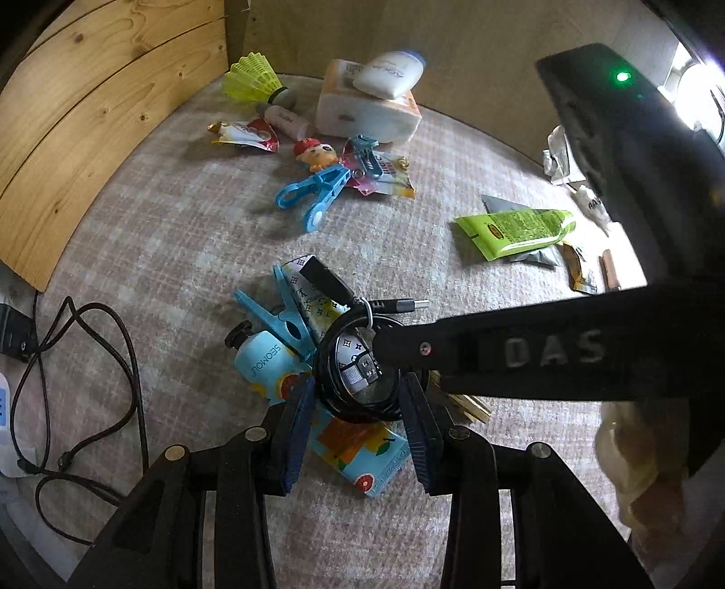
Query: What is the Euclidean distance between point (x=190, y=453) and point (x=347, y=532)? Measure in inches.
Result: It comes to 3.8 in.
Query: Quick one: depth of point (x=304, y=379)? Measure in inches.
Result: It's roughly 4.4 in from the lens.
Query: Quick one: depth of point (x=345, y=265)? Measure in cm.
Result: I'd say 17.0 cm.
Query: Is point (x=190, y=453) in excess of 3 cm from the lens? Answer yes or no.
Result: yes
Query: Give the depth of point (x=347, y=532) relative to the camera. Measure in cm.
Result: Roughly 11.3 cm.
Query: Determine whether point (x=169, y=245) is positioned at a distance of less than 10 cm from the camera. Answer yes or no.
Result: no
